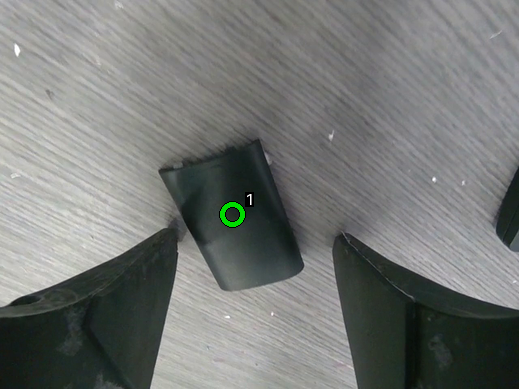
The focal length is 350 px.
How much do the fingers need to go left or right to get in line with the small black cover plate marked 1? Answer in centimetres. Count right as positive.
-0.8

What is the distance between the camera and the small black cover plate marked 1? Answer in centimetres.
13.3

